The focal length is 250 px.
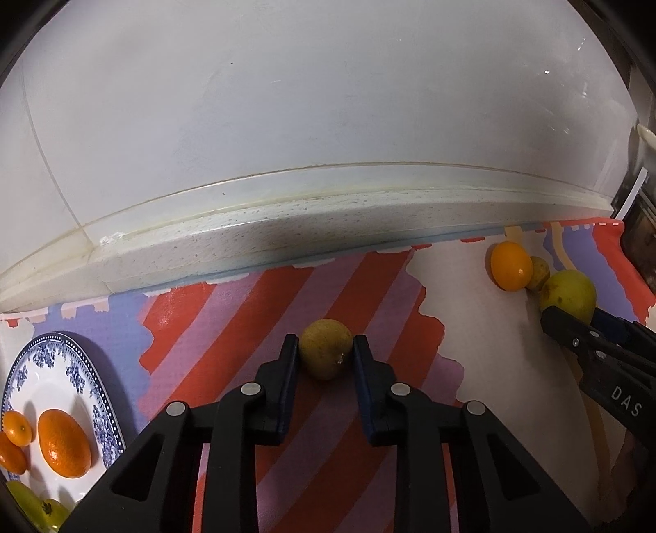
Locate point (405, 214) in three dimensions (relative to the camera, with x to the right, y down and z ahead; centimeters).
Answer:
(4.9, -3.9, 14.4)

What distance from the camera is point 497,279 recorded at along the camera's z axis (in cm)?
14.8

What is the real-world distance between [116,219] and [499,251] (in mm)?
252

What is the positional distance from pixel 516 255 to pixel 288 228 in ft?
0.500

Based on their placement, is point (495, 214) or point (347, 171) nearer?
point (347, 171)

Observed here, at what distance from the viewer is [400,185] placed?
14.0 centimetres

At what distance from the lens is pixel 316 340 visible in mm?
104

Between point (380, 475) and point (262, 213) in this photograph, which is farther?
point (262, 213)

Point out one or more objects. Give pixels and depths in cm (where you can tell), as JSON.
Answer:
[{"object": "small brownish-green fruit", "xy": [326, 353], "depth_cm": 10.4}, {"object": "blue-and-white patterned plate", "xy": [98, 394]}, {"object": "green fruit", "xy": [28, 502]}, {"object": "patterned mat", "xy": [254, 312], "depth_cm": 13.6}]

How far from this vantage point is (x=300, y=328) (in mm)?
133

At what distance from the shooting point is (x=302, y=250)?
0.484 ft

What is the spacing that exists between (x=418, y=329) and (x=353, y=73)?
0.449 feet

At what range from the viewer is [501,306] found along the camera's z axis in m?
0.143

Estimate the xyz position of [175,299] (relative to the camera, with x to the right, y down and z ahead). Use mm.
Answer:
(-92, 13, 135)

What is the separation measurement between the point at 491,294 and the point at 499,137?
111mm

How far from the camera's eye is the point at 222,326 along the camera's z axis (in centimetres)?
13.1

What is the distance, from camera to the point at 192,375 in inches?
4.52

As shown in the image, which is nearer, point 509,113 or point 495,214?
point 509,113
